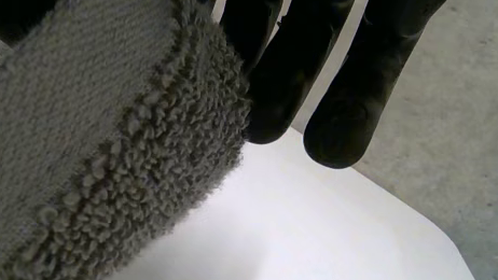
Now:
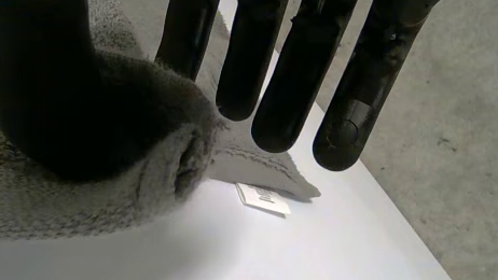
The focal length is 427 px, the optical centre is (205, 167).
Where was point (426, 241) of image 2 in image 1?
[375, 180]
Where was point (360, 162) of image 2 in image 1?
[290, 128]
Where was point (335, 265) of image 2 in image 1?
[283, 246]
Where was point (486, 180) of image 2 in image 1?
[407, 105]
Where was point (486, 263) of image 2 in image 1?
[434, 180]
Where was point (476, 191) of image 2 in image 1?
[402, 117]
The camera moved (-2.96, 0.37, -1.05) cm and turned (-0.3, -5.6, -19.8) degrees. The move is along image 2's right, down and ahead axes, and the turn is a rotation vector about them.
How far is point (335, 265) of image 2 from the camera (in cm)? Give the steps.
Match in image 1: (283, 246)
Lens distortion: small
With the camera's turn undone = (283, 246) rotated by (0.3, 5.6, 19.8) degrees = (294, 275)
Parallax in x = 294 - 335 = -41 px
Pixels from centre = 294 - 205 = 89 px
Depth = (focal length · move right - pixels from centre · move ahead) / parallax = (427 · (-2.96) - 89 · (-1.05)) / (-41) = (-1263.92 - (-93.45)) / (-41) = -1170.47 / (-41) = 28.5 cm
